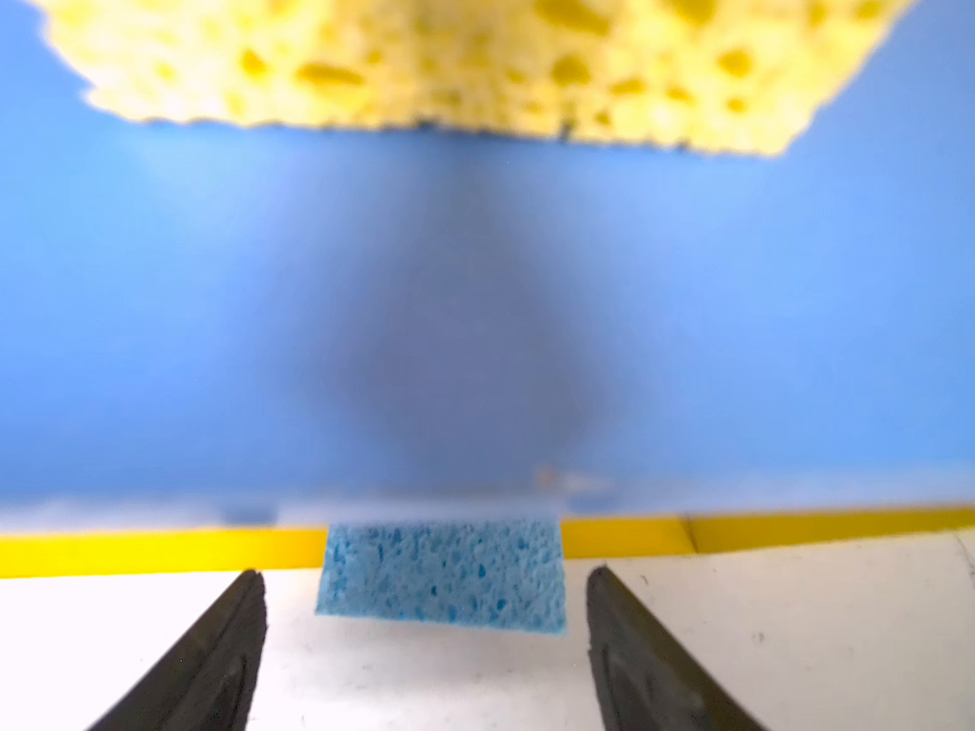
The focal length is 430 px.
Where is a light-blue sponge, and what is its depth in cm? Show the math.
Position in the image: (443, 590)
Opposite edges: (324, 556), (564, 577)
Span in the image = √((564 - 324)² + (577 - 556)²) = 241 px
Physical span ≈ 7.4 cm
Distance from the camera = focal length × physical span / span in the image = 430 × 7.4 / 241 = 13.2 cm
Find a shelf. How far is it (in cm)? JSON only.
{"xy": [85, 554], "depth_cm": 14.8}
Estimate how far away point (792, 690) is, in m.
0.138
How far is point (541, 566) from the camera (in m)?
0.132
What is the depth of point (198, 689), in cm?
6.8
